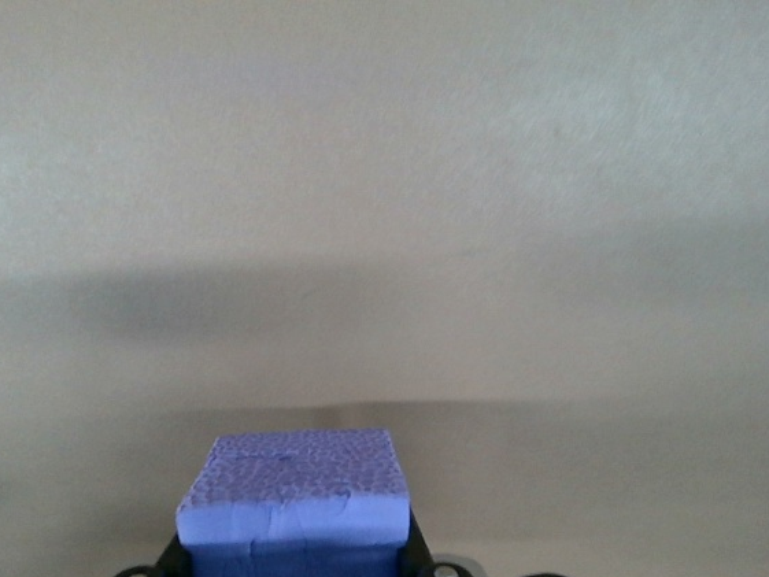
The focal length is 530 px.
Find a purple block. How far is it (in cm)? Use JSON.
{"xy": [294, 520], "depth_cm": 12.2}
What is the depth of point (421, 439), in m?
0.228
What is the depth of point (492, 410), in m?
0.222
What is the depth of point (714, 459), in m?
0.215
